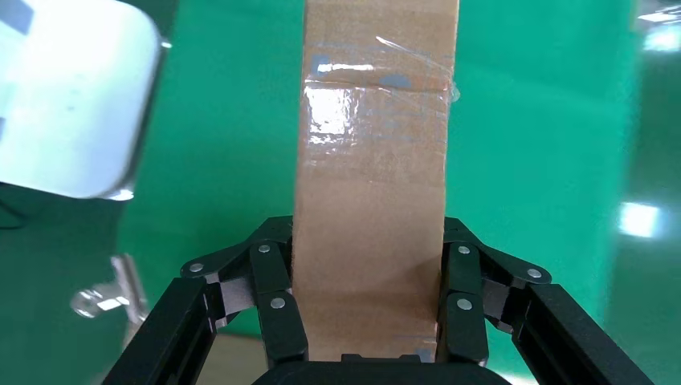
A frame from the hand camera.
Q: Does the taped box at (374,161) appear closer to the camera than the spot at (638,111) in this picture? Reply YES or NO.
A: YES.
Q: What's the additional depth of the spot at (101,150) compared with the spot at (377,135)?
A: I'd say 30.1cm.
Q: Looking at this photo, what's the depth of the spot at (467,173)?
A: Maybe 44.8cm.
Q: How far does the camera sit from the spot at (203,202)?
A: Close to 41.2cm.
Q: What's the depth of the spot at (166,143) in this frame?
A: Maybe 41.7cm.
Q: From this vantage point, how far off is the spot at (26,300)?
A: 43.0cm.
